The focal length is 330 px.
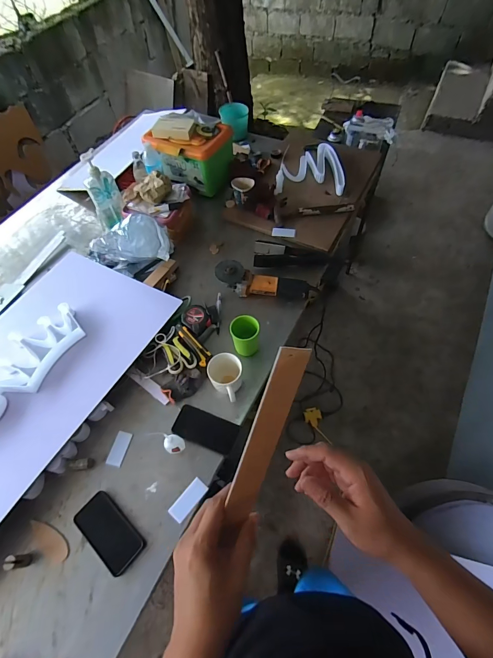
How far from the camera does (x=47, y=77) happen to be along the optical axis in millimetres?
1839

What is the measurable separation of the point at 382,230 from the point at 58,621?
2.18 meters

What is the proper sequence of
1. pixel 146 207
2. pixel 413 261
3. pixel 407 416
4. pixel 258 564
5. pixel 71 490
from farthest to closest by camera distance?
pixel 413 261
pixel 407 416
pixel 258 564
pixel 146 207
pixel 71 490

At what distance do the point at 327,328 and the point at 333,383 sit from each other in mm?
318

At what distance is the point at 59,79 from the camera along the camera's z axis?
6.205ft

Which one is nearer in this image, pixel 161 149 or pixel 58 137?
pixel 161 149

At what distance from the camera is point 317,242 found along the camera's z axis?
1.10 meters

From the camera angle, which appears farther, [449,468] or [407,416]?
[407,416]

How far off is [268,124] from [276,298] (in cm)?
210.0

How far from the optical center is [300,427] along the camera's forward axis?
1.53 metres

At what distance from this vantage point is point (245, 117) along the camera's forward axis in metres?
1.39

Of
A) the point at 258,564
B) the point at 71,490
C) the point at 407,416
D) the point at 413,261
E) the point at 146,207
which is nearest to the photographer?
the point at 71,490

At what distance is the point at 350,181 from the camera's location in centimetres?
120.9

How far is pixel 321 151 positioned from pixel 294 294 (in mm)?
681

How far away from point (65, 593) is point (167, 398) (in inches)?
17.09

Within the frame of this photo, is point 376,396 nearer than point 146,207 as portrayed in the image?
No

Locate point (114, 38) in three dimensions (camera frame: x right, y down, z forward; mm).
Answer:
(-834, -1823, 2066)

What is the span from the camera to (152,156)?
117.7 cm

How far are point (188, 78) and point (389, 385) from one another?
2.11 meters

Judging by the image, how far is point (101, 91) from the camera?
6.959ft

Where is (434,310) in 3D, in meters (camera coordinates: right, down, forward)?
(1.016, -0.100, 1.771)

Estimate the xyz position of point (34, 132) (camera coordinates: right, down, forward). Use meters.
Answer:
(-1.208, -1.122, 1.872)

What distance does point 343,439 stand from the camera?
58.76 inches
